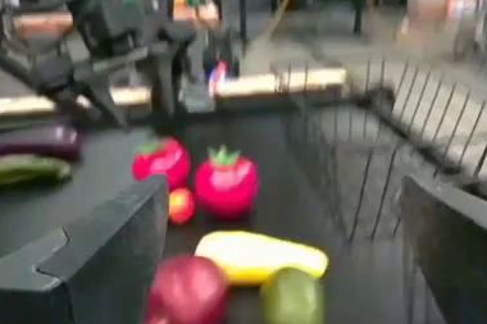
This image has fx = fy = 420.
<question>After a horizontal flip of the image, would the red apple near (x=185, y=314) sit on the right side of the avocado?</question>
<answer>yes</answer>
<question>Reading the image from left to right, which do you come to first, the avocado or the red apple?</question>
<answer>the red apple</answer>
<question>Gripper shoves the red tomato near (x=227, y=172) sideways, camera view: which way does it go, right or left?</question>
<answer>left</answer>
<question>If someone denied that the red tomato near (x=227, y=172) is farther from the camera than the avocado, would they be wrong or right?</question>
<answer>wrong</answer>
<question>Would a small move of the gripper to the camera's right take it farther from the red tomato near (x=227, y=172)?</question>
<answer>yes</answer>
